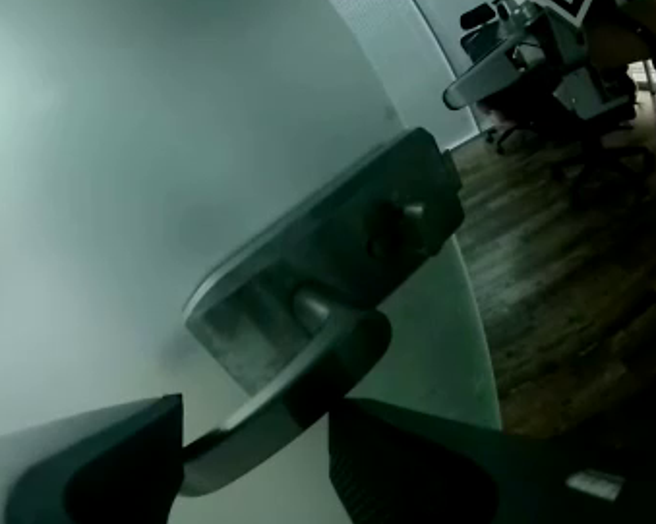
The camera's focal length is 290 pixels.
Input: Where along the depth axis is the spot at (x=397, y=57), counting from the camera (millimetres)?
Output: 2627
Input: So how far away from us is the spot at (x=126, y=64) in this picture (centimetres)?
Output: 9.6
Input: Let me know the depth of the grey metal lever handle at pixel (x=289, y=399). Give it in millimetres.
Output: 85
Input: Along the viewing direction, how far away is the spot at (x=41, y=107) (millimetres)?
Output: 80
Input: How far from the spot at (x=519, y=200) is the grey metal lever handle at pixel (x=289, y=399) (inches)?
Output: 86.1
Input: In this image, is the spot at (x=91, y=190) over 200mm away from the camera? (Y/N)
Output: N
